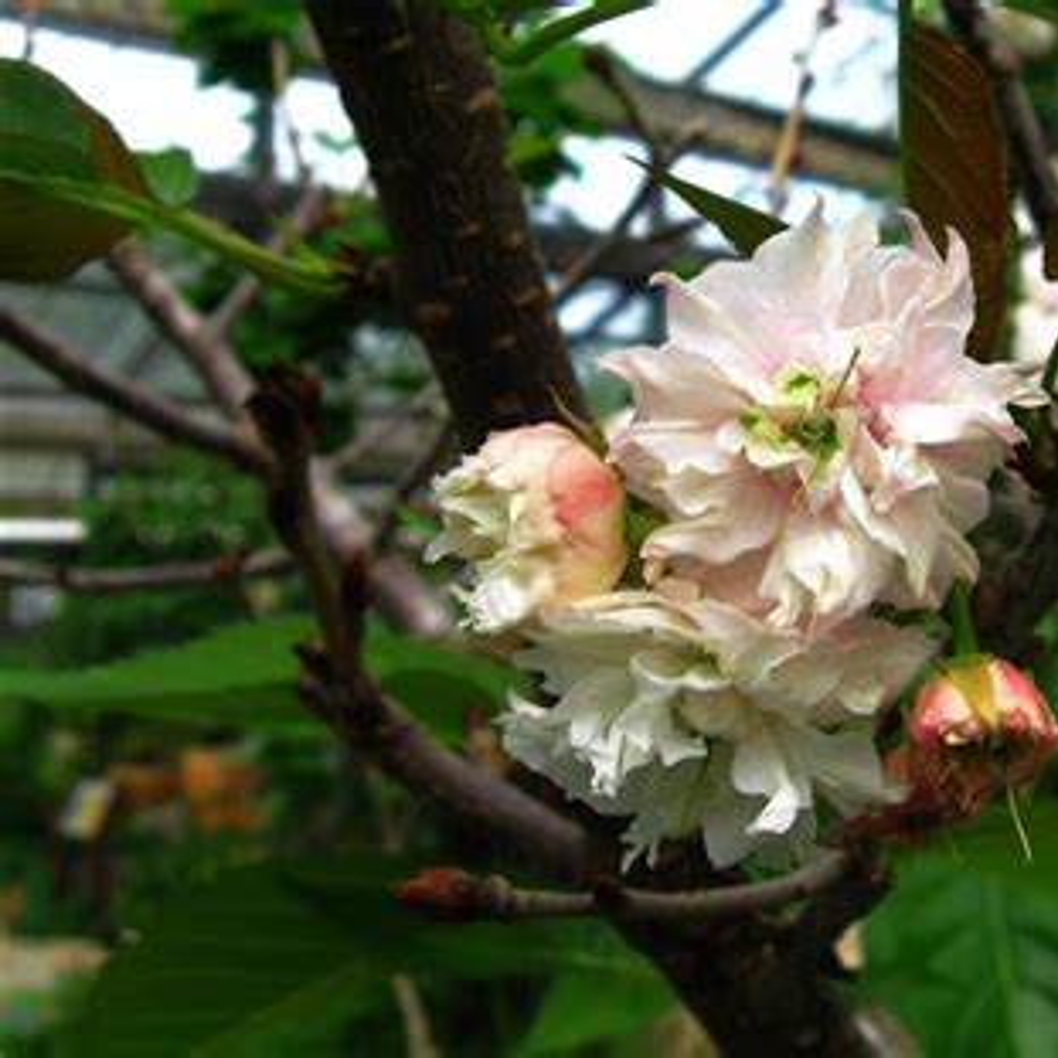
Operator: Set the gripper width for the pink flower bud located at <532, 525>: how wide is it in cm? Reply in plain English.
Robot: Approximately 2 cm.
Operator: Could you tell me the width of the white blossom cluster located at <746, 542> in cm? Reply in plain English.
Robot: 7 cm
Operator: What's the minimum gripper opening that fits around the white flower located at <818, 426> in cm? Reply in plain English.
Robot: 4 cm, roughly.
